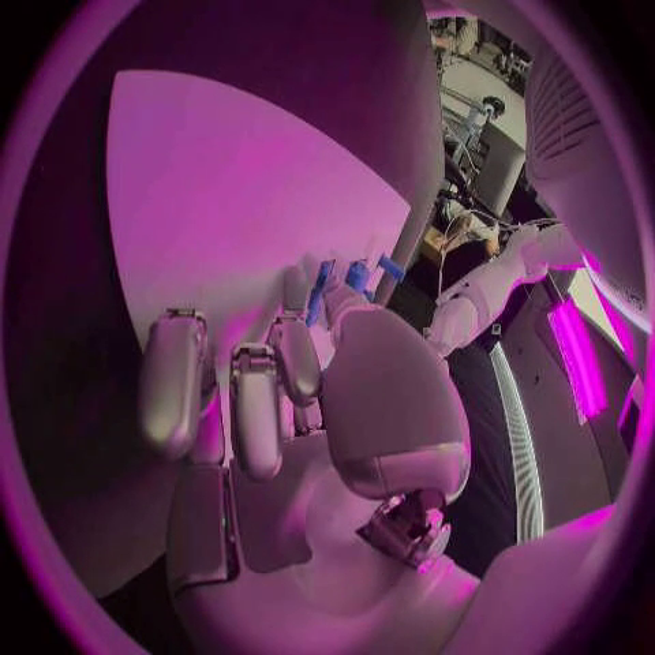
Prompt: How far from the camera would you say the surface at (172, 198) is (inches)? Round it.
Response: 2 inches

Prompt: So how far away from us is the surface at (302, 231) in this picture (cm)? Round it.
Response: 11 centimetres

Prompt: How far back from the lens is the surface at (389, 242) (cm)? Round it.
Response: 28 centimetres

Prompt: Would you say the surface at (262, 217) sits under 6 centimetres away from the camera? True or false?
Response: False

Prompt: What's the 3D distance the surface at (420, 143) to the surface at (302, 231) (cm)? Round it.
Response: 24 centimetres

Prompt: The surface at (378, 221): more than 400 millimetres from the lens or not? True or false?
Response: False

